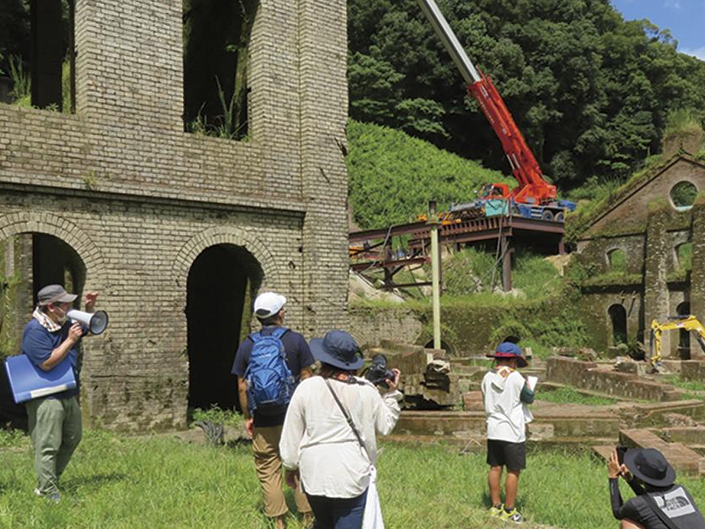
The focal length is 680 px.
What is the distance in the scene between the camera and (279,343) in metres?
4.91

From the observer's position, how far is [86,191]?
986 cm

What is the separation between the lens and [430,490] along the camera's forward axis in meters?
6.68

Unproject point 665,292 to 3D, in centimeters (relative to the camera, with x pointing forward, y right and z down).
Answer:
(2645, 1229, 112)

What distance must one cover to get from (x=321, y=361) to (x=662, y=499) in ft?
8.12

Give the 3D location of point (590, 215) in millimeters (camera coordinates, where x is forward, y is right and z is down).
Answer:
(29205, 10210, -2071)

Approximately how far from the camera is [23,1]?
32692 millimetres

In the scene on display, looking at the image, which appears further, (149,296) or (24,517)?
(149,296)

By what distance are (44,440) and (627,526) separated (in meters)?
4.32

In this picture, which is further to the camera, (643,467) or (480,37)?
(480,37)

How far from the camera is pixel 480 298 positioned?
2467cm

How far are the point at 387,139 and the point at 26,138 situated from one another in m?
30.9

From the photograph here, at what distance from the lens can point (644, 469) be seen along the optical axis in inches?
173

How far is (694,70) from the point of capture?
57.5 metres

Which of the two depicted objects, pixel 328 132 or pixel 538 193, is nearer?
pixel 328 132

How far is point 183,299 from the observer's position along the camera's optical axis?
10698mm

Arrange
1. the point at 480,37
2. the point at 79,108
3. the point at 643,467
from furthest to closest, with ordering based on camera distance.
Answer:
the point at 480,37, the point at 79,108, the point at 643,467

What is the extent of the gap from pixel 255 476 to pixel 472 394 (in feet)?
16.6

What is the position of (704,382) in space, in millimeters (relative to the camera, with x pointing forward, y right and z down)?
(17247, 9115, 3053)

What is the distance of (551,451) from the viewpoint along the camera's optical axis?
30.2 ft

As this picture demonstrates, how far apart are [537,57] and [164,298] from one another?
125 feet

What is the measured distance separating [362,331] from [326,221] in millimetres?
8869

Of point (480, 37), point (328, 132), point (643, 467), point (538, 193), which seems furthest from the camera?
point (480, 37)
